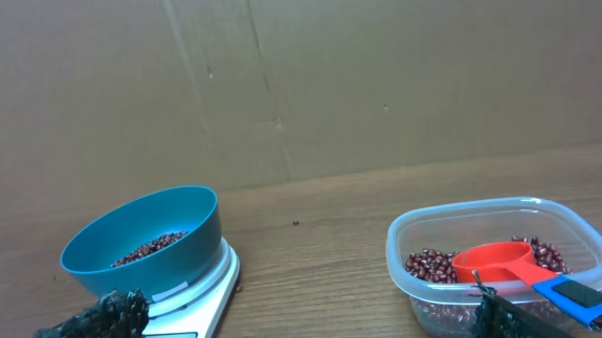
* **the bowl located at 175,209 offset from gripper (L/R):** 19 cm to the left
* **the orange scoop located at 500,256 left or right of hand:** Right
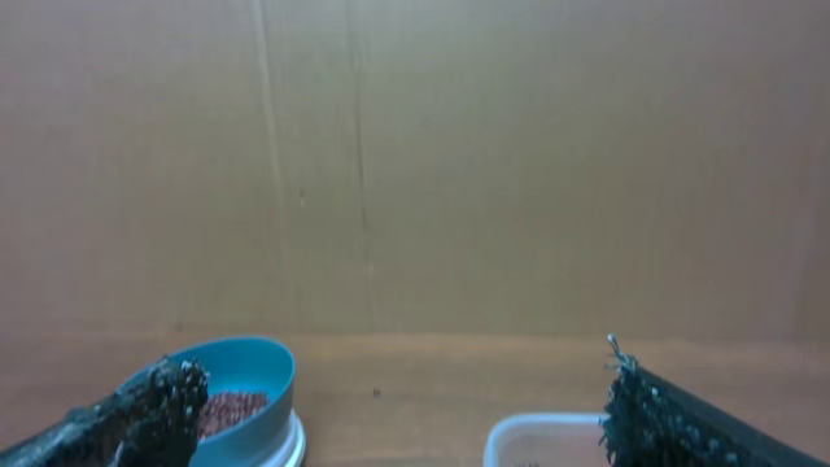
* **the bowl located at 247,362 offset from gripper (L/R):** 19 cm to the left
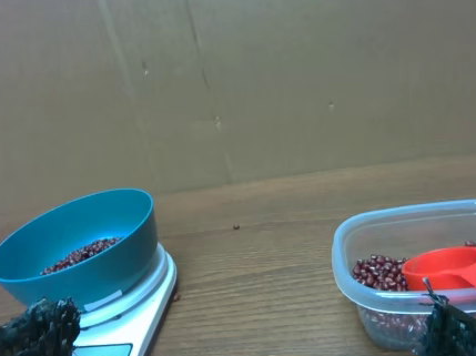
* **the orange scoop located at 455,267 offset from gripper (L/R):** 15 cm to the right
